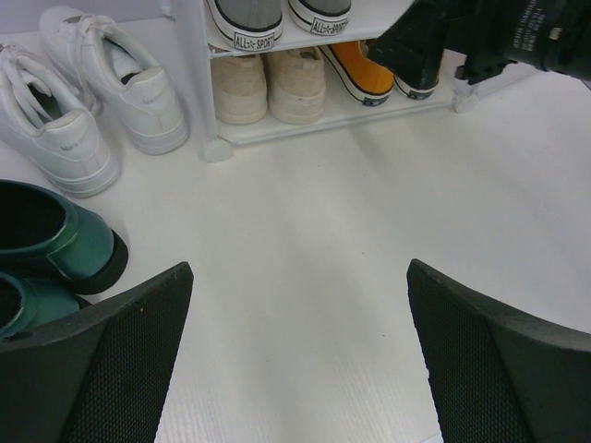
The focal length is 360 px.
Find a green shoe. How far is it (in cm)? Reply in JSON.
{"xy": [56, 240], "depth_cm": 30.3}
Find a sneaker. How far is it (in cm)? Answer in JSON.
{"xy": [294, 69], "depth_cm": 45.4}
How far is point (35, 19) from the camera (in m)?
0.531
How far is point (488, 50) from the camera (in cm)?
26.5
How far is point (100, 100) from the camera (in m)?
0.487
